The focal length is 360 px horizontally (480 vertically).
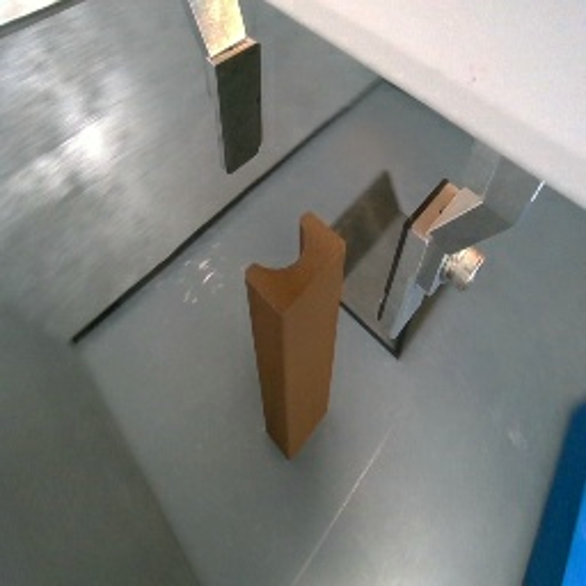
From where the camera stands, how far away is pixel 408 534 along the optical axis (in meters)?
0.26

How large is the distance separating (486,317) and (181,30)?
390 mm

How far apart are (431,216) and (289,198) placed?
0.34 metres

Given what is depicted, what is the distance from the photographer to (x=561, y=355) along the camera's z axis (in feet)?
1.05

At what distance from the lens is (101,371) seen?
325 mm

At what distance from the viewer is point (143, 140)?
1.206ft

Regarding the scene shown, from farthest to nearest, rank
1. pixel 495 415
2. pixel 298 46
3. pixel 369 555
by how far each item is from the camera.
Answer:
1. pixel 298 46
2. pixel 495 415
3. pixel 369 555

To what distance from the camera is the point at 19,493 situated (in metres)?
0.21

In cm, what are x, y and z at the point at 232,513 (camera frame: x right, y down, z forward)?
(-4.0, 12.3, 26.7)

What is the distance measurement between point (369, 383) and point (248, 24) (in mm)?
348

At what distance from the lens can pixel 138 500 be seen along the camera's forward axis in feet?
0.84

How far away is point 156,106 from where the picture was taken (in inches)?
14.79

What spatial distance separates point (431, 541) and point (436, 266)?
0.704ft

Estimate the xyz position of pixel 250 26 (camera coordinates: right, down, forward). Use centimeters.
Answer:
(-4.3, -24.6, 43.3)

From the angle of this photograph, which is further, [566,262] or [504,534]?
[566,262]

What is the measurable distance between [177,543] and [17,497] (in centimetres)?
10.3

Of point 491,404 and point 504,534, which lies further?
point 491,404

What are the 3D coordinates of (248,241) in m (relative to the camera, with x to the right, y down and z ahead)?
(-0.042, -0.045, 0.396)

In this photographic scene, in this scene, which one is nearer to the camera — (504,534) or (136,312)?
(504,534)

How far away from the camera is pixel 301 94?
465 millimetres

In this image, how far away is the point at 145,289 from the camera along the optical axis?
369 millimetres

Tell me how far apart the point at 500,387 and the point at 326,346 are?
0.18 meters

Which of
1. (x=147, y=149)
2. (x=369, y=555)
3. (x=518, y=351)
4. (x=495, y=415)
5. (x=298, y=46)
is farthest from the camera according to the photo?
(x=298, y=46)
